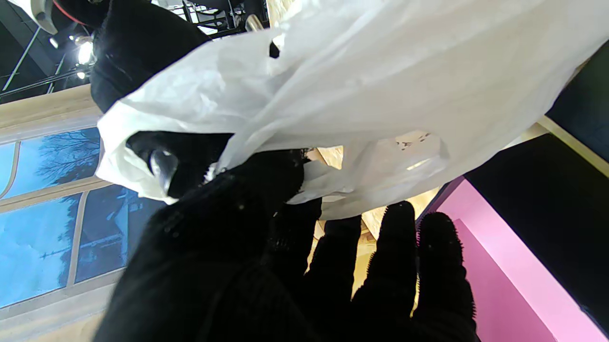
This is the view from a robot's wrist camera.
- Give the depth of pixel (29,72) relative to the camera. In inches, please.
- 120.5 inches.
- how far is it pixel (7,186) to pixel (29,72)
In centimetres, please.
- I'd say 373.9 centimetres.
